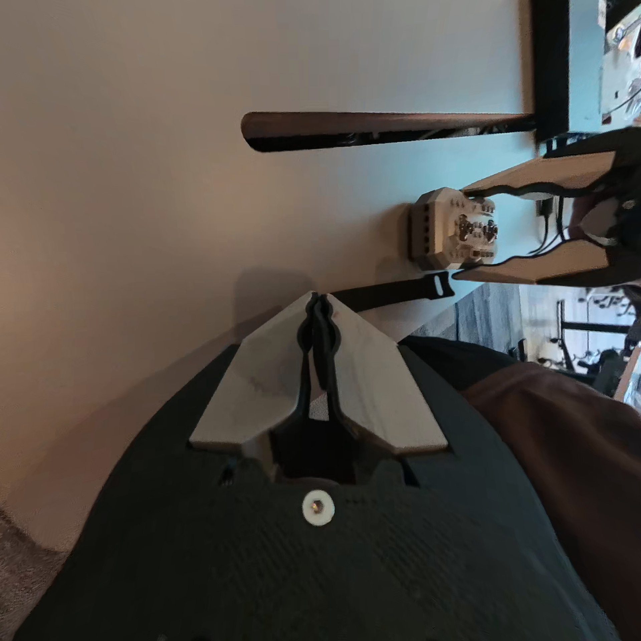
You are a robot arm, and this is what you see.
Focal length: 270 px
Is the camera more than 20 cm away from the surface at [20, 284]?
No
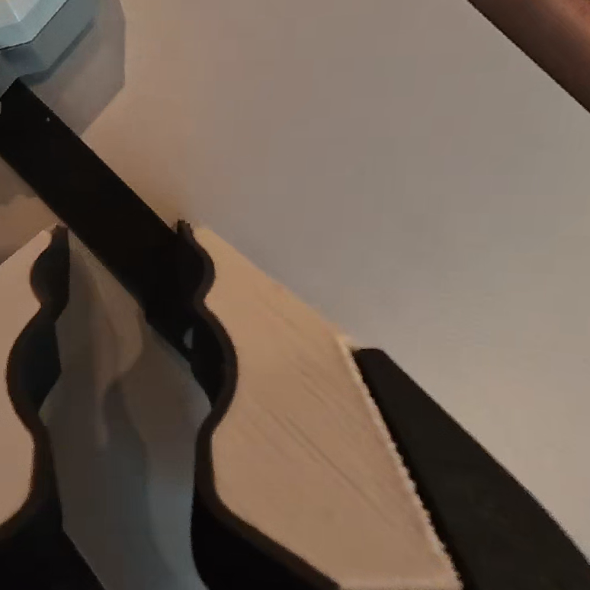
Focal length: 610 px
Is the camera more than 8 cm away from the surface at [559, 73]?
Yes
